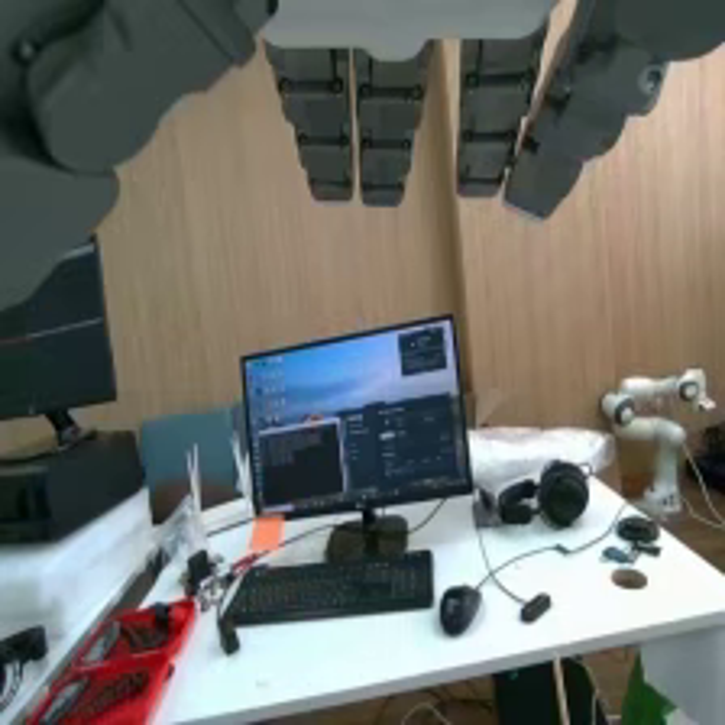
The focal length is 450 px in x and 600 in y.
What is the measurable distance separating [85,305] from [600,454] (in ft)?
4.498

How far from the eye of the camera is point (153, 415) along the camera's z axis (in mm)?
2791

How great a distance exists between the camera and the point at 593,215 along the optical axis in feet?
8.537

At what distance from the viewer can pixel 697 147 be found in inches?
104.92

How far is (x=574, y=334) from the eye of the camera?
2628 millimetres

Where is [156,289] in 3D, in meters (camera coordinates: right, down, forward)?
(-1.315, -0.340, 2.765)

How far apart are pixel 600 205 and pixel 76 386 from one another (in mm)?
2691

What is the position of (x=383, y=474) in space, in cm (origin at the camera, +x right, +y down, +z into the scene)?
(4.0, 20.6, 107.9)

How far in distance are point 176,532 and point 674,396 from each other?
267.9cm

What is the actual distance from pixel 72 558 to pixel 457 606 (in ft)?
2.914

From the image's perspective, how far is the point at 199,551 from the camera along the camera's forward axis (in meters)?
1.116

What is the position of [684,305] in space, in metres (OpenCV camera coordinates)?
(1.947, -0.258, 2.698)

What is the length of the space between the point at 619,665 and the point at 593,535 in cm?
88.5

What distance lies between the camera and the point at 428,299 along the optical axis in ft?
9.098

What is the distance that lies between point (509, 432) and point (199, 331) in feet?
6.877

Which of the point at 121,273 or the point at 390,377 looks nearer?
the point at 390,377

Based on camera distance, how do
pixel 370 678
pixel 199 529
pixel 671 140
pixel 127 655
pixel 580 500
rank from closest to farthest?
1. pixel 370 678
2. pixel 127 655
3. pixel 580 500
4. pixel 199 529
5. pixel 671 140

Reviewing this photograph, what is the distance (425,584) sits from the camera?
2.962 feet

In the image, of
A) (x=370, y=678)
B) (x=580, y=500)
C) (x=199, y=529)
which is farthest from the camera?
(x=199, y=529)

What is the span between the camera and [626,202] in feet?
8.666

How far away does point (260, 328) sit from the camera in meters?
2.780

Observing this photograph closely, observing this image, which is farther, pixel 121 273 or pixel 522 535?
pixel 121 273

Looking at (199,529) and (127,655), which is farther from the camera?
(199,529)
